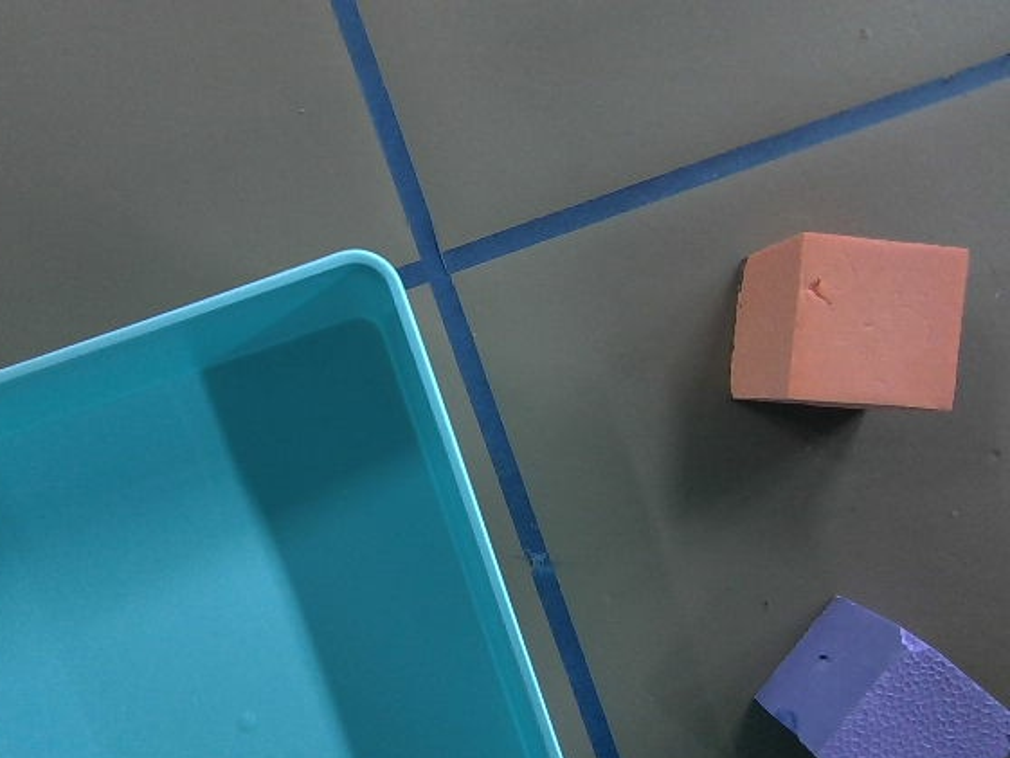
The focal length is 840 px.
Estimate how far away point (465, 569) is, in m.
0.36
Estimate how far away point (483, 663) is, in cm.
36.6
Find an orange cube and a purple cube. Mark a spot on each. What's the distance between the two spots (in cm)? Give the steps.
Orange cube: pixel (848, 323), depth ≈ 30.4 cm
Purple cube: pixel (884, 719), depth ≈ 31.5 cm
Gap in the image plane ≈ 14.9 cm
Depth gap = 31.5 - 30.4 = 1.1 cm
Straight-line distance = sqrt(gap in the image plane^2 + depth gap^2) = sqrt(14.9^2 + 1.1^2) = 14.9 cm
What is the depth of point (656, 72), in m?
0.35
